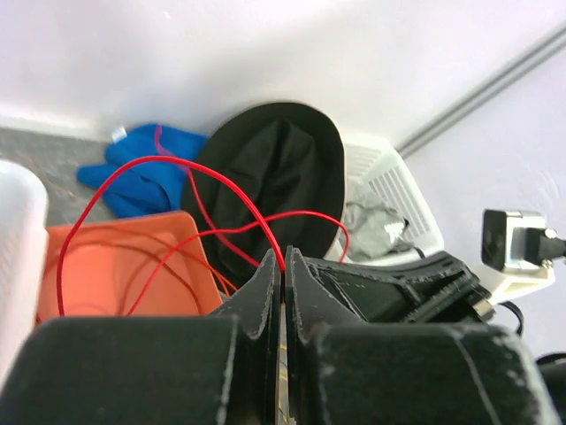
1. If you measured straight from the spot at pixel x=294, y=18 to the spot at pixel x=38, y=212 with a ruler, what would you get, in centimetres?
approximately 35.7 cm
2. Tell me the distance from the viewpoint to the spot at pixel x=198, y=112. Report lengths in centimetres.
approximately 52.7 cm
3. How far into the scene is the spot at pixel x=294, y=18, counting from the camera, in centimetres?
approximately 42.9 cm
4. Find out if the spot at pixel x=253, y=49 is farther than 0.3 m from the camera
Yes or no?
yes
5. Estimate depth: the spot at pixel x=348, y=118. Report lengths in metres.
approximately 0.654 m
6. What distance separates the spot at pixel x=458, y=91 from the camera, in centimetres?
approximately 67.9 cm
